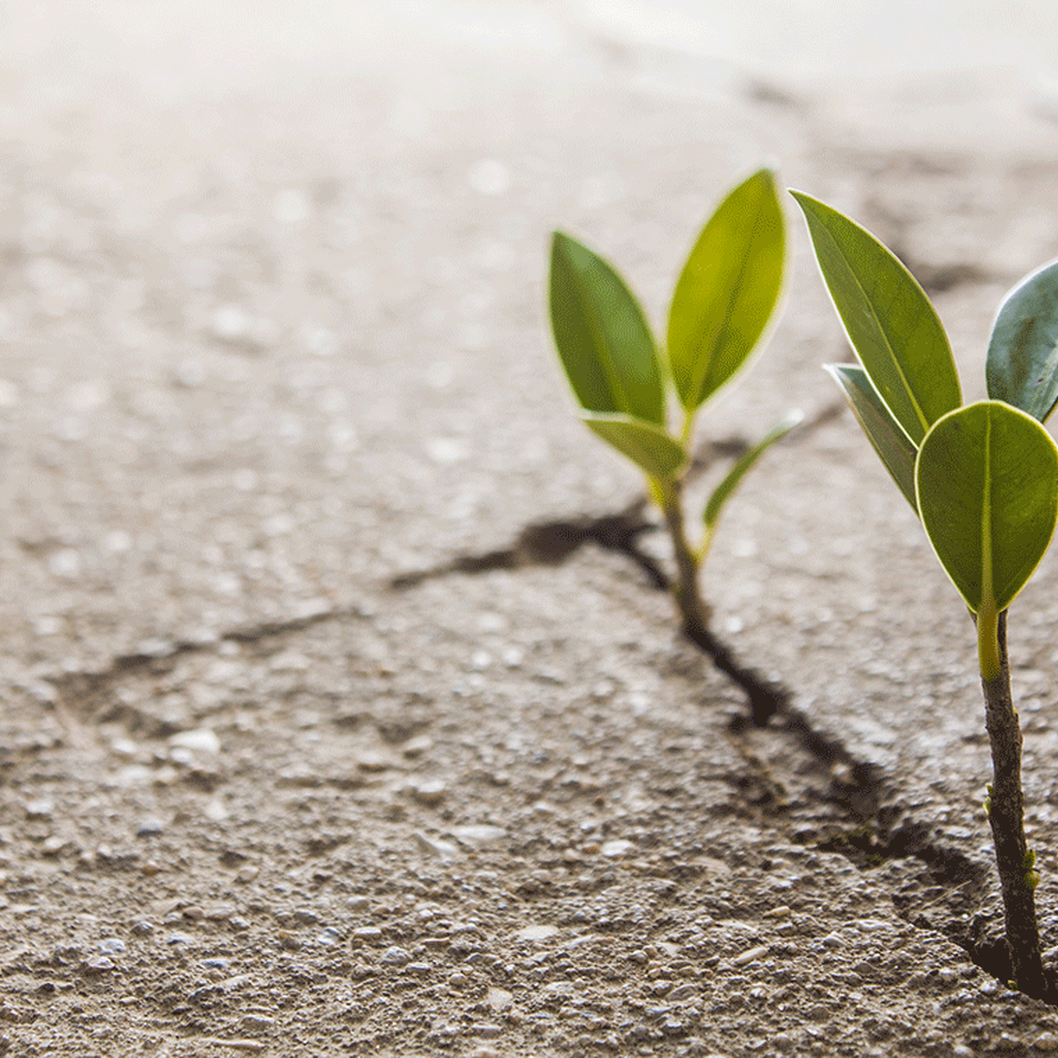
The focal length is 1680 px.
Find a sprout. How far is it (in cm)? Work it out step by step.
Location: (982, 465)
Edges: (873, 237), (1044, 991)
Size in the image = √((1044 − 873)² + (991 − 237)²) = 773 px
Physical size ≈ 11.3 cm
Depth = focal length × physical size / size in the image = 1680 × 11.3 / 773 = 24.6 cm
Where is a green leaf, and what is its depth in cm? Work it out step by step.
Location: (886, 320)
Edges: (796, 191), (940, 416)
Size in the image = √((940 − 796)² + (416 − 191)²) = 267 px
Physical size ≈ 3.9 cm
Depth = focal length × physical size / size in the image = 1680 × 3.9 / 267 = 24.5 cm
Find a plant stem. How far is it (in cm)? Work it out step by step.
Location: (1009, 817)
Edges: (990, 614), (1032, 994)
Size in the image = √((1032 − 990)² + (994 − 614)²) = 382 px
Physical size ≈ 5.9 cm
Depth = focal length × physical size / size in the image = 1680 × 5.9 / 382 = 25.9 cm
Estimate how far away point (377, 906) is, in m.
0.30
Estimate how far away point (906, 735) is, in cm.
32.7
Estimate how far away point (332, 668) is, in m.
0.36
